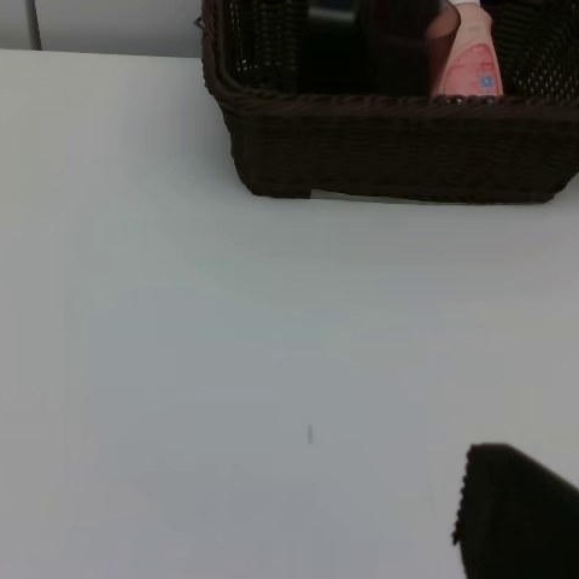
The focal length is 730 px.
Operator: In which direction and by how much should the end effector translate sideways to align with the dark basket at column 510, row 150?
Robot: right by 0.203 m
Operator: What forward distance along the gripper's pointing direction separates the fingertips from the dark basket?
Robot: about 0.382 m
